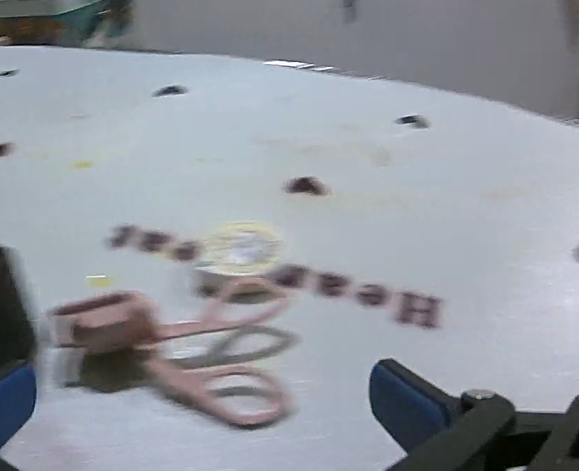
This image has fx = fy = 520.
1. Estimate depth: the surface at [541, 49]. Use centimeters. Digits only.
98.4
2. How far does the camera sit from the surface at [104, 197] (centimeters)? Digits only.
37.0
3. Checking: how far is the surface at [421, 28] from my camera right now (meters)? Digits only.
1.042
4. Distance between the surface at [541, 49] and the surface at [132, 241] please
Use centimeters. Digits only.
101.2
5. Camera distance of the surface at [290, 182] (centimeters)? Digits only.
39.8
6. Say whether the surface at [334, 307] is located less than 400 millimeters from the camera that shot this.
Yes.
